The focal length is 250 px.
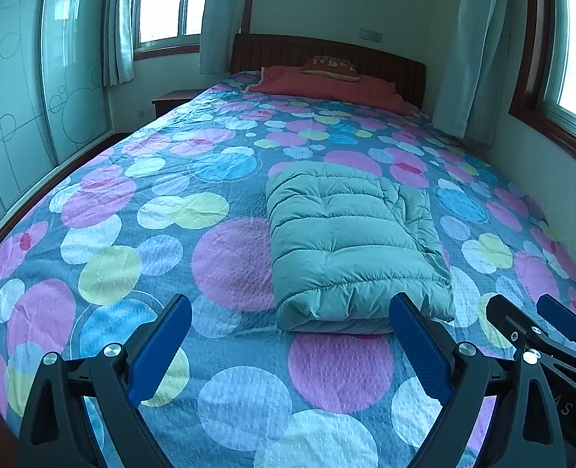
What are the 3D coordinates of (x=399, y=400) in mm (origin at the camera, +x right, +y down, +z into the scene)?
(115, 176, 205)

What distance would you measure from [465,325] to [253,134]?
712 mm

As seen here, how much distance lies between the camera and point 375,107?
1259mm

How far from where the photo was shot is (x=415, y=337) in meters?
0.087

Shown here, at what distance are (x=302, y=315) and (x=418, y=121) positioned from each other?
4.524 ft

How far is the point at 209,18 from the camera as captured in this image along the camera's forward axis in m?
1.170

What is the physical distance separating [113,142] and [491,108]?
2.891 metres

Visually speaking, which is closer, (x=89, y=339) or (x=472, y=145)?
(x=89, y=339)

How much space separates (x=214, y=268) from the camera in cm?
32.8

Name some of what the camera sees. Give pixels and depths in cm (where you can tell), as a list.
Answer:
- pillow [332,81]: 127.5 cm
- bed [167,217]: 38.5 cm
- glass wardrobe [10,118]
- pale green puffer jacket [348,246]: 27.9 cm

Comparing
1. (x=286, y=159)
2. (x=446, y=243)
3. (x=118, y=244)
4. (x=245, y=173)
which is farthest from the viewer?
(x=286, y=159)

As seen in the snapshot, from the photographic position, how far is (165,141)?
25.04 inches

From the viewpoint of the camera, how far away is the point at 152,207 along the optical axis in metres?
0.399

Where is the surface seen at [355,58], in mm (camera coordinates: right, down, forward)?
(482, -1246, 1452)

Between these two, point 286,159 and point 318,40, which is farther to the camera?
point 318,40

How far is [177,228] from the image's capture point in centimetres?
37.1

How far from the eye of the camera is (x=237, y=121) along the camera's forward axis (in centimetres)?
80.5

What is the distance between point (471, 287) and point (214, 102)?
1163 millimetres
